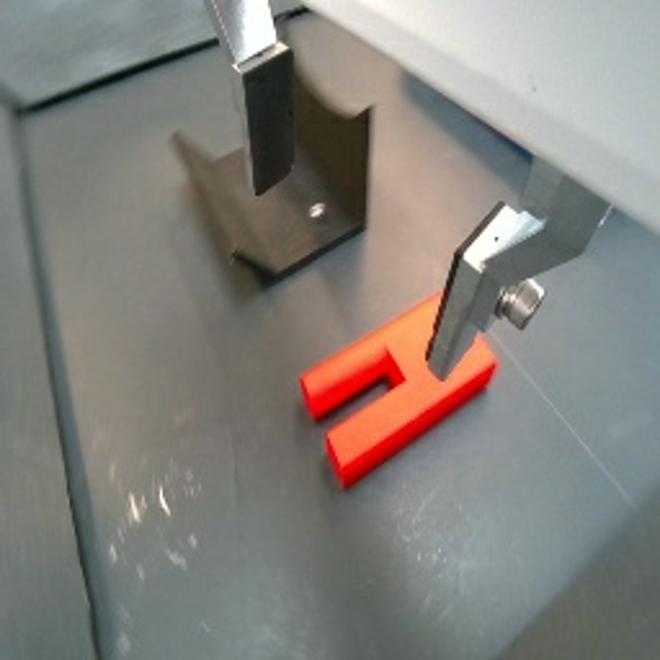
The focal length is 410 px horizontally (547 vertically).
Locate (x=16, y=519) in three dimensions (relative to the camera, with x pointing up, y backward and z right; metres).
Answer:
(-0.065, -0.186, -0.142)

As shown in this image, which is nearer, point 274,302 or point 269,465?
point 269,465

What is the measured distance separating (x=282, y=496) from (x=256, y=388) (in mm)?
54

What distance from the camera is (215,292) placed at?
284mm

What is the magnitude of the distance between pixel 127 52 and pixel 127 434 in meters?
0.342

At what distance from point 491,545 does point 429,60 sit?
0.182 m

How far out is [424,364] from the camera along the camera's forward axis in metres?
0.227

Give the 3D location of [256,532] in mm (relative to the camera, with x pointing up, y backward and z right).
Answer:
(-77, -207, -34)

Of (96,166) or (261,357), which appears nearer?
(261,357)

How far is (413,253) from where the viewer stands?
0.967 feet

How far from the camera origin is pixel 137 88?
1.380 feet

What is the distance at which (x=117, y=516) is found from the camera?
212 millimetres

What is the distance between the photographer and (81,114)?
0.401 meters

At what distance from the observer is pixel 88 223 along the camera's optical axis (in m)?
0.324

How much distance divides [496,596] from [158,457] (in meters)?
0.183

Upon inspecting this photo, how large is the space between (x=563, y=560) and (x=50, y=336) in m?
0.322

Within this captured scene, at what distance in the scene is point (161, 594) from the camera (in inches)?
7.64

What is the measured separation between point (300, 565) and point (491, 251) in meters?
0.150

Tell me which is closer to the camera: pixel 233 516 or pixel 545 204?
pixel 545 204

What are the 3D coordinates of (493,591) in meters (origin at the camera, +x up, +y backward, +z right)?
(-0.092, -0.190, 0.081)

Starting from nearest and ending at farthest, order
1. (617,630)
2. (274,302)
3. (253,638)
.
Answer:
(617,630)
(253,638)
(274,302)

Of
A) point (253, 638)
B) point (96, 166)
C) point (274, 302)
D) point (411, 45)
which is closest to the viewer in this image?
point (411, 45)

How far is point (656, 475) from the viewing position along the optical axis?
21.3 centimetres
